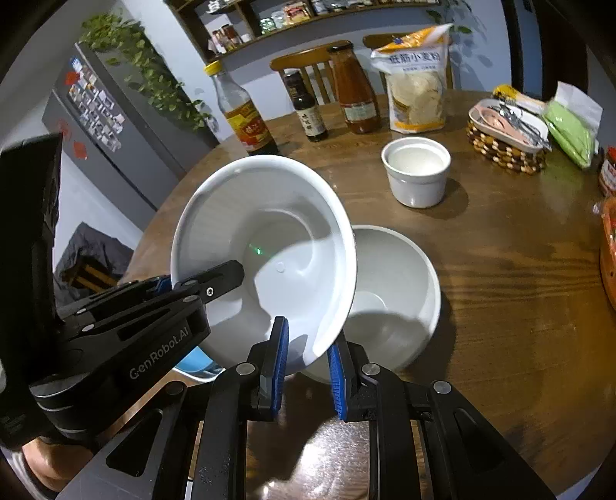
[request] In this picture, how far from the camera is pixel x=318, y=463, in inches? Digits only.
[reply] 6.4
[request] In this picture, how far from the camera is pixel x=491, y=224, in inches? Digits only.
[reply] 8.7
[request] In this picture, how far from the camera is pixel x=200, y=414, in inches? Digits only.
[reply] 2.5
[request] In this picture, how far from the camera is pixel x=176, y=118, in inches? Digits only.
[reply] 40.8
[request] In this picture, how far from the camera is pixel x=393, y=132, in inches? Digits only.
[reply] 14.8
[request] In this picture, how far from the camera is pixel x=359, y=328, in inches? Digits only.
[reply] 8.5
